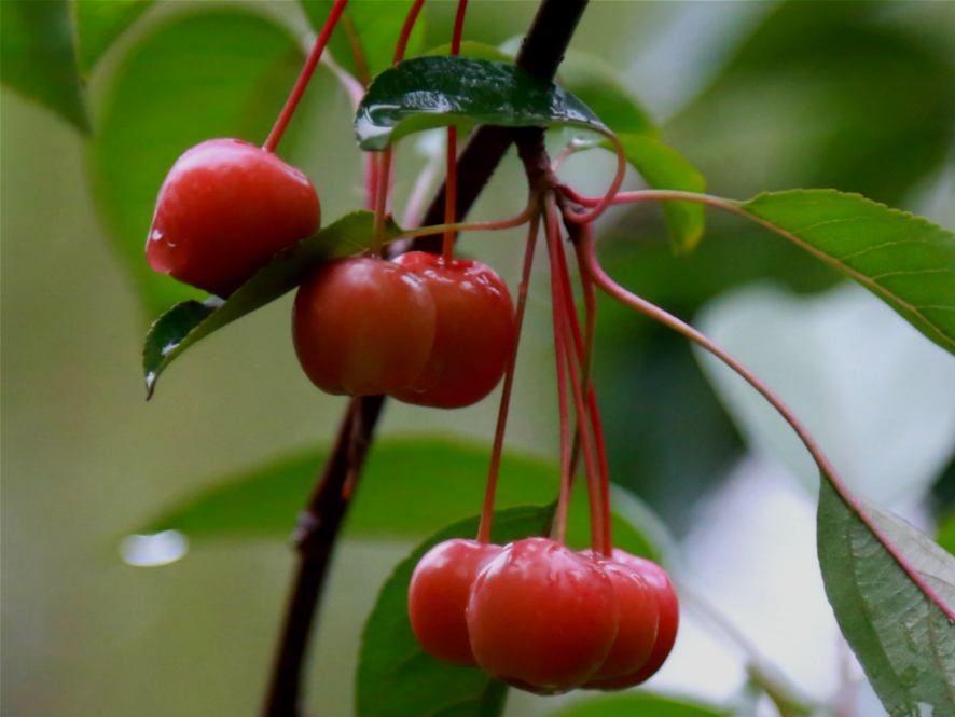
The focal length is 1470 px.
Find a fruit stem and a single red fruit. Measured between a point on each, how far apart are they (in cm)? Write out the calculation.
Fruit stem: at (576, 381), depth ≈ 11.4 cm
Single red fruit: at (227, 215), depth ≈ 10.5 cm
Difference in the image plane ≈ 2.8 cm
Depth difference = 11.4 - 10.5 = 0.9 cm
Straight-line distance = sqrt(difference in the image plane^2 + depth difference^2) = sqrt(2.8^2 + 0.9^2) = 2.9 cm
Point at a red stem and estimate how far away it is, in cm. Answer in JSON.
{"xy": [508, 385], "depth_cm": 11.5}
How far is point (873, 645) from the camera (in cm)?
11.6
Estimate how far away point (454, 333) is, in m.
0.111
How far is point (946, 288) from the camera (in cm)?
12.3
